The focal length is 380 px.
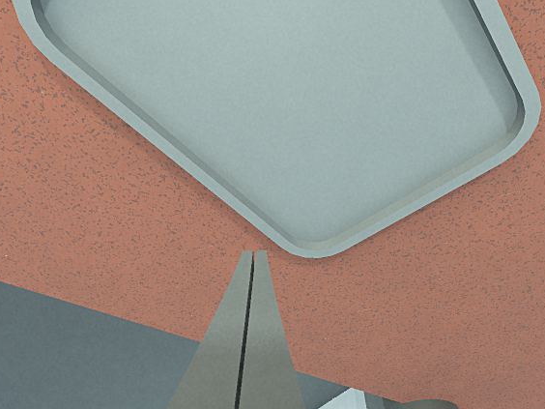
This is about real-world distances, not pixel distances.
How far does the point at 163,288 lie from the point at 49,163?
0.133 meters

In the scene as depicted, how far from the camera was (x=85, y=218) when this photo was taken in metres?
0.268

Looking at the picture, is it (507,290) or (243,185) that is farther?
(507,290)

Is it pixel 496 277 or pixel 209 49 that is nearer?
pixel 209 49

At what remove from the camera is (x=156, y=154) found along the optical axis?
233 mm

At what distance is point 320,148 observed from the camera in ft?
0.739

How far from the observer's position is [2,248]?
0.290m

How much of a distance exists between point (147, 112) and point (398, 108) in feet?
0.463

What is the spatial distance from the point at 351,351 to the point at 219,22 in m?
0.324

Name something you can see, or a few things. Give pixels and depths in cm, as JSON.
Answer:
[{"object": "tray", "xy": [297, 82], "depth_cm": 20.0}]

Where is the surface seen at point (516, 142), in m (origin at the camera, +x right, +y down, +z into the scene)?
(0.139, -0.035, 0.211)

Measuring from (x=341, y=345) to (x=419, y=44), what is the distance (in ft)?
0.941

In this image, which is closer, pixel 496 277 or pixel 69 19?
pixel 69 19

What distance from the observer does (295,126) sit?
216mm

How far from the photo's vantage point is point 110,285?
31.6 centimetres

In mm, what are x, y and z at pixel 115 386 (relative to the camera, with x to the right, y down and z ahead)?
(-976, 1129, 2375)

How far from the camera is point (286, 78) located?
0.199 m

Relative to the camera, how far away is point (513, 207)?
0.256 meters
